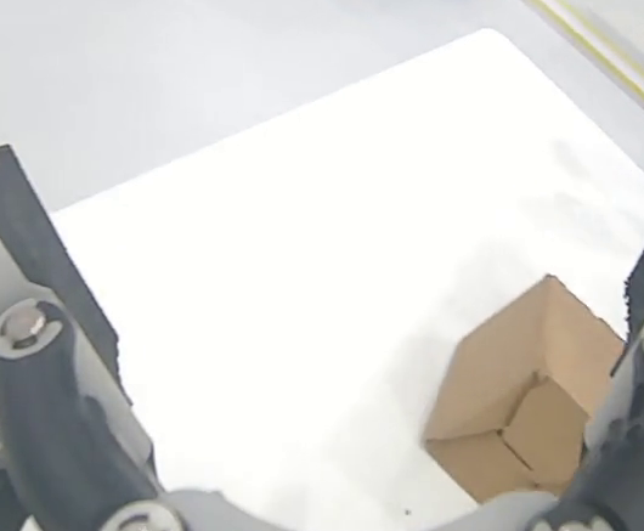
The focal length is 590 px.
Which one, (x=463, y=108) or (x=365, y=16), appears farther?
(x=365, y=16)

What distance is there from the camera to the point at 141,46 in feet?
4.09

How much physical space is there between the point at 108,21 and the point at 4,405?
1.36 meters

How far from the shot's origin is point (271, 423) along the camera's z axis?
28.6cm

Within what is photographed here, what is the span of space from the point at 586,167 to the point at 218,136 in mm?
808

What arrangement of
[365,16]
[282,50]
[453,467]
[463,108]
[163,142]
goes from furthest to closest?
1. [365,16]
2. [282,50]
3. [163,142]
4. [463,108]
5. [453,467]

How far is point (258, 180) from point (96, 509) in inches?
11.91

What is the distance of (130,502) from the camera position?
0.07 metres

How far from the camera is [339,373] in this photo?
0.32 m

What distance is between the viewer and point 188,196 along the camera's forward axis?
0.33m

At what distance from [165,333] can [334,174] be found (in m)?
0.17

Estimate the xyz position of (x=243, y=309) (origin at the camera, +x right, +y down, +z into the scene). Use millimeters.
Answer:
(-40, 22, 310)

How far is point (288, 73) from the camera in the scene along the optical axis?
144.7cm

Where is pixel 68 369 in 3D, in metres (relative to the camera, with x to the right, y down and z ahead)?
(-0.033, 0.013, 0.081)

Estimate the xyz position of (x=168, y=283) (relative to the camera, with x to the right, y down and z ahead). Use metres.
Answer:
(-0.075, 0.008, 0.297)

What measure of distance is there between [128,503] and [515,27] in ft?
8.99

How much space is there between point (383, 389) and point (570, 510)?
0.27m

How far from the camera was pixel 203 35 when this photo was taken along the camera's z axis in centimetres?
136.7

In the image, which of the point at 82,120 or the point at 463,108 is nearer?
the point at 463,108

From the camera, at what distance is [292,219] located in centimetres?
36.1

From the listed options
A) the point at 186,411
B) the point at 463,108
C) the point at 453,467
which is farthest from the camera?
the point at 463,108

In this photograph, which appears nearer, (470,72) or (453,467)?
(453,467)

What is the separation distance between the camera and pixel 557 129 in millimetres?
622
